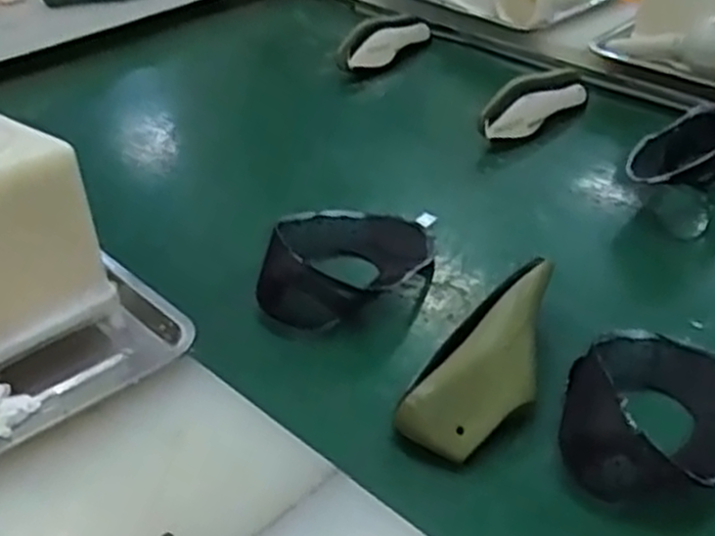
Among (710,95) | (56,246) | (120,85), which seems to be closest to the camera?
(56,246)

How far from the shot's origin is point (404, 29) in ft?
4.659

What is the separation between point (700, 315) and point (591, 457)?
0.279 metres

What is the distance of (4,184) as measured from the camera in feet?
2.166

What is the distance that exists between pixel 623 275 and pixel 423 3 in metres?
0.835

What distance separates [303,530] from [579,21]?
1.090 m

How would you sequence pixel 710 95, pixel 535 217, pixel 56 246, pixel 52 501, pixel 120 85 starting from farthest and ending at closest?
pixel 120 85
pixel 710 95
pixel 535 217
pixel 56 246
pixel 52 501

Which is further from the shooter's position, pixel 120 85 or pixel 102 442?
pixel 120 85

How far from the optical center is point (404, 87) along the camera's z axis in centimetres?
134.1

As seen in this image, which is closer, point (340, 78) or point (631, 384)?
point (631, 384)

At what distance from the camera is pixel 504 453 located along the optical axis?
2.313 ft

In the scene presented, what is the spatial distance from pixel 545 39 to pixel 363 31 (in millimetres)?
302

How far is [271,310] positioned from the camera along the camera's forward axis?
2.736ft

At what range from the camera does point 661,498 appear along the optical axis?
62.5cm

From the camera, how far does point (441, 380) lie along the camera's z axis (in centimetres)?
70.2

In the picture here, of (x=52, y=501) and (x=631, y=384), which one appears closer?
(x=52, y=501)

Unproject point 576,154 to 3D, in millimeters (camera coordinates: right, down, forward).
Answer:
(301, -156, 1128)

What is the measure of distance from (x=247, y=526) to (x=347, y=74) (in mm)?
904

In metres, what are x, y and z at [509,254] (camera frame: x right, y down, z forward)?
(0.177, -0.016, 0.951)

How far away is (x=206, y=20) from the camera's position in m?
1.650

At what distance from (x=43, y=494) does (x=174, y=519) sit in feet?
0.316

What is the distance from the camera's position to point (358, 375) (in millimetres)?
786

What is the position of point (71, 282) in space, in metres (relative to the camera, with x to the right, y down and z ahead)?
(-0.255, 0.013, 0.731)
